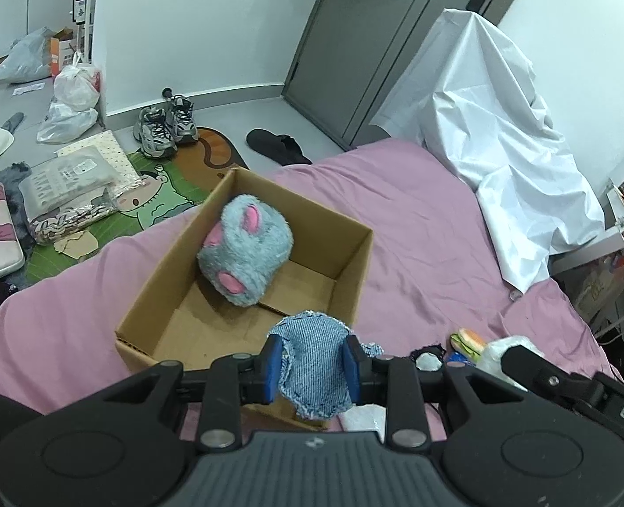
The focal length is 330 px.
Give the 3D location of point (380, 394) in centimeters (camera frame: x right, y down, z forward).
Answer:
(2.2, 4.5, 9.7)

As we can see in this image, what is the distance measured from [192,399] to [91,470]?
4.8 cm

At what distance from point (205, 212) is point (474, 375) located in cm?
24.6

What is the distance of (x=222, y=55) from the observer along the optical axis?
1.150m

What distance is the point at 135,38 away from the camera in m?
0.837

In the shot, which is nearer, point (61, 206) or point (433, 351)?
point (433, 351)

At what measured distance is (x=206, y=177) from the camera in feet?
3.404

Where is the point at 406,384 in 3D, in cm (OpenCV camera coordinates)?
(2.6, 3.6, 8.2)

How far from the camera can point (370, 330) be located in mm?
353

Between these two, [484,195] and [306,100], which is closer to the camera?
[484,195]

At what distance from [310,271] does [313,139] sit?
116.7cm

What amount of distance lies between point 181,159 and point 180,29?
518mm

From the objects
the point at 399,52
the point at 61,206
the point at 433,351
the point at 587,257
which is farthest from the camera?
the point at 399,52

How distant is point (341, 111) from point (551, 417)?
1.476 meters

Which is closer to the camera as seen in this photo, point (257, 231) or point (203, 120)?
point (257, 231)

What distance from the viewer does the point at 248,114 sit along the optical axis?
4.470 feet

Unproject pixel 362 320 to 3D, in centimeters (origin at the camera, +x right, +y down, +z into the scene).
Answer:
(5.6, 7.4, 35.8)

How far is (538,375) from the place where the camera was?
4.92 inches

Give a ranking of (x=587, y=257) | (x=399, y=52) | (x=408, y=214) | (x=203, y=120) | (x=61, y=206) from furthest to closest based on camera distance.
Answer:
(x=203, y=120) > (x=399, y=52) > (x=61, y=206) > (x=587, y=257) > (x=408, y=214)

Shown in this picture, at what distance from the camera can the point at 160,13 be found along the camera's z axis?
82.3 cm

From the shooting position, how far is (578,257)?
606 mm

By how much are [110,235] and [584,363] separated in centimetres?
116.4

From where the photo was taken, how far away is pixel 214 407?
0.229ft
